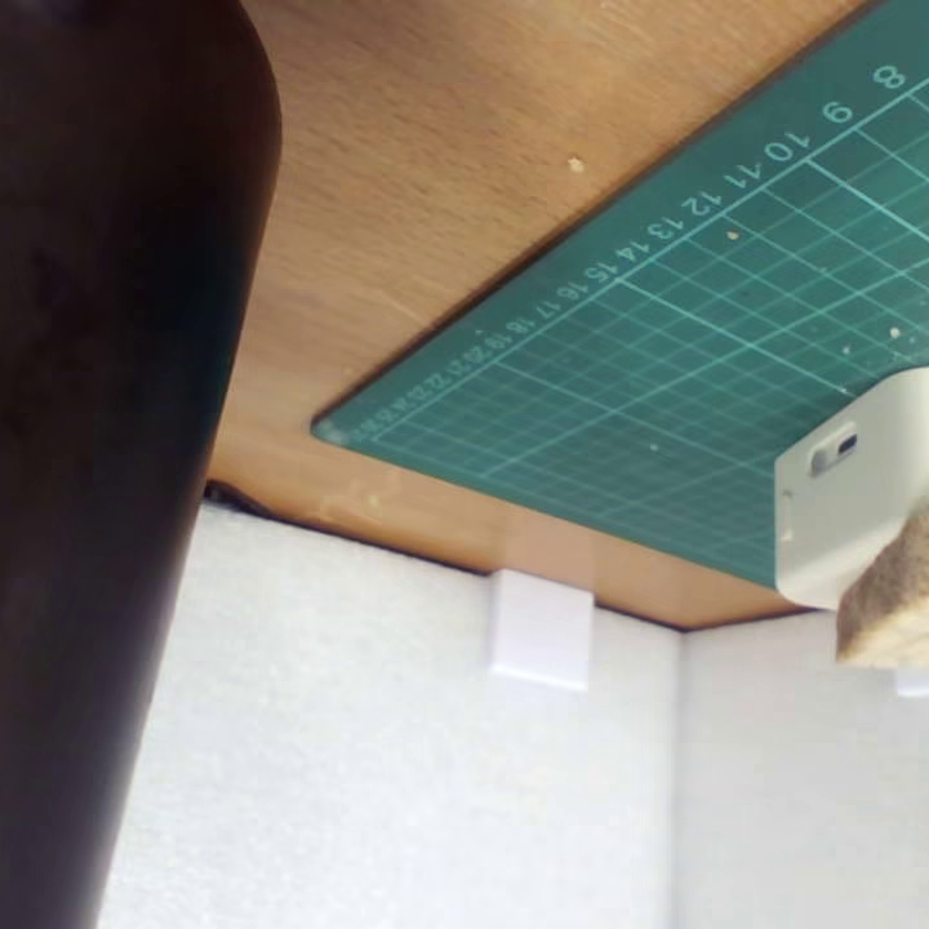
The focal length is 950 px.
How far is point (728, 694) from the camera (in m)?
0.661
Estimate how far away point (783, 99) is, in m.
0.232
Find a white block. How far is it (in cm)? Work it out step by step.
Pixel: (538, 608)
Edge pixels: (534, 681), (543, 580)
Span in pixels = √((543 − 534)² + (681 − 580)²) = 101 px
Real span ≈ 6.8 cm
Depth = focal length × real span / span in pixels = 950 × 6.8 / 101 = 64.0 cm
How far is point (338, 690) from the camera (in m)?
0.565
